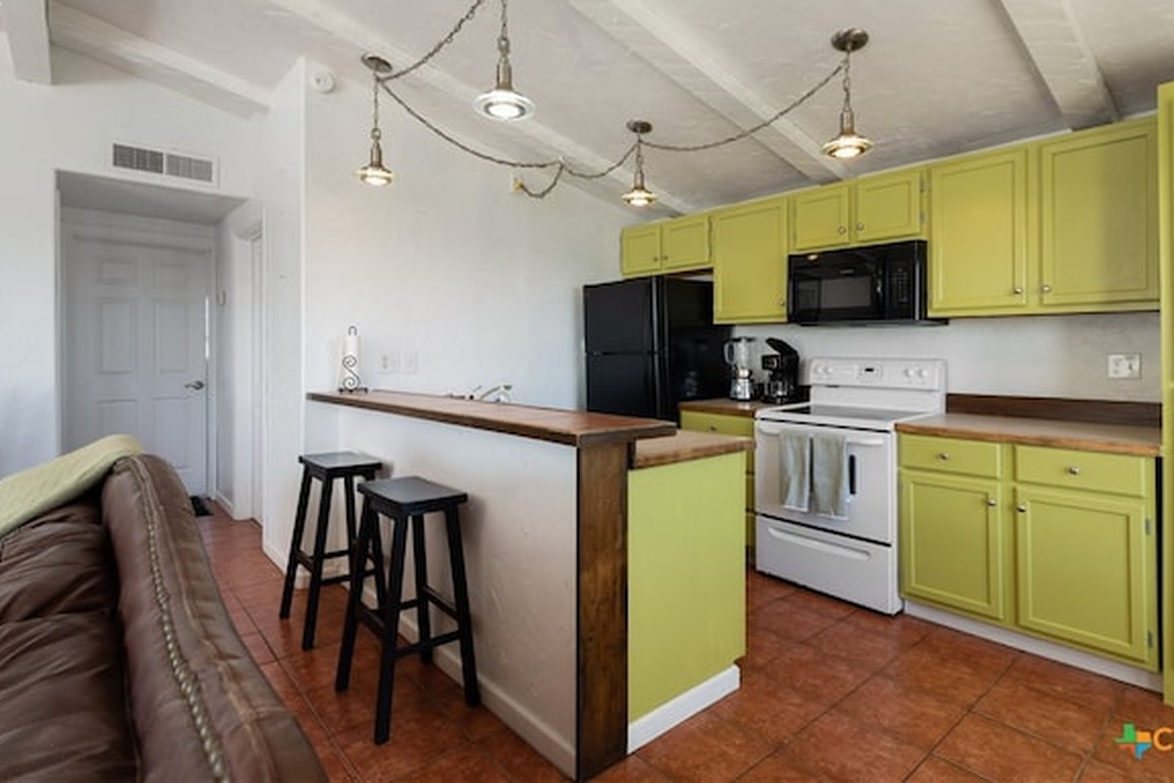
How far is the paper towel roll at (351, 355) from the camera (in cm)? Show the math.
Endpoints: (348, 326), (356, 392)
Real size: about 34.9 cm
Size in pixels = sqrt((356 - 348)^2 + (392 - 326)^2) = 66 px
Focal length: about 610 px
Depth = focal length * real size / size in pixels = 610 * 34.9 / 66 = 322.6 cm
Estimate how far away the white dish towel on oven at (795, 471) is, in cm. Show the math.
Endpoints: (795, 430), (795, 510)
Real size: about 39.6 cm
Size in pixels = 510 - 430 = 80 px
Depth = focal length * real size / size in pixels = 610 * 39.6 / 80 = 301.9 cm
